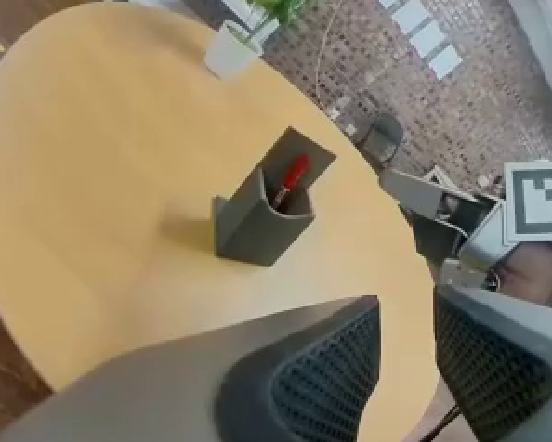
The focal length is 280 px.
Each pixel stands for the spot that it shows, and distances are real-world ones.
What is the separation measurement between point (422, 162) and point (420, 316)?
7.183 feet

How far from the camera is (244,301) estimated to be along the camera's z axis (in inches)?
12.12

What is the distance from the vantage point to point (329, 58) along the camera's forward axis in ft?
6.096

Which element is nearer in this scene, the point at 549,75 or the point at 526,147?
the point at 549,75

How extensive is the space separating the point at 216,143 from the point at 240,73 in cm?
30.1

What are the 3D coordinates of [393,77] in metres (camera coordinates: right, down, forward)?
(0.837, -1.113, 1.844)

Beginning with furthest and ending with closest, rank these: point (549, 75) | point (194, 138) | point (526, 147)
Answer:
point (526, 147), point (549, 75), point (194, 138)

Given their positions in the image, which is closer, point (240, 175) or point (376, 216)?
point (240, 175)

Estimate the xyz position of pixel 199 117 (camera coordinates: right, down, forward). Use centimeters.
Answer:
(-12.3, -15.1, 43.8)

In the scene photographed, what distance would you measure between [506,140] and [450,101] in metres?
0.813

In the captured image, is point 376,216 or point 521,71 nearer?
point 376,216

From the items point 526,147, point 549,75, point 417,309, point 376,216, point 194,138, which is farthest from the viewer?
point 526,147

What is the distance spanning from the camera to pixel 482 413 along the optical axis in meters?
0.072

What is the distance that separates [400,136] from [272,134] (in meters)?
1.782

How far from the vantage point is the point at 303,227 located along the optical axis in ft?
1.036

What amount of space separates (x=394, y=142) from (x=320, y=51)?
0.925 metres

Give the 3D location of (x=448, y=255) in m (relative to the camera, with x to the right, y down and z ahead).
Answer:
(0.147, 0.037, 0.218)

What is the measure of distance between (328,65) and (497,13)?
1446 mm

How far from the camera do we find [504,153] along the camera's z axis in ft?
6.784

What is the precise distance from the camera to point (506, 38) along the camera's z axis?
4.527 feet

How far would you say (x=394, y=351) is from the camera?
0.386 meters

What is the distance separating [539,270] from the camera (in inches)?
6.34

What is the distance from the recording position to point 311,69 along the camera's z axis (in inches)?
76.49
